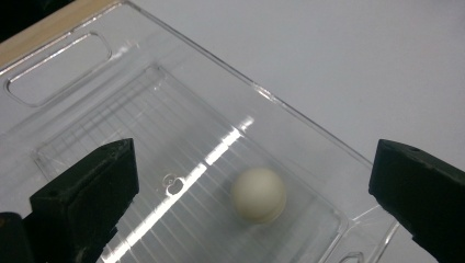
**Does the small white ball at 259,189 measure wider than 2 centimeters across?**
Yes

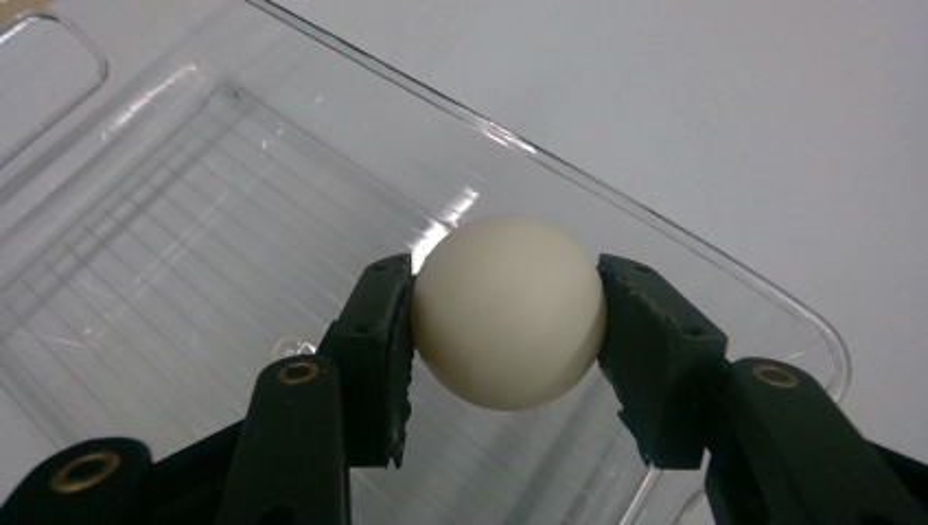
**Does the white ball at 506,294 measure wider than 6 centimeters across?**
No

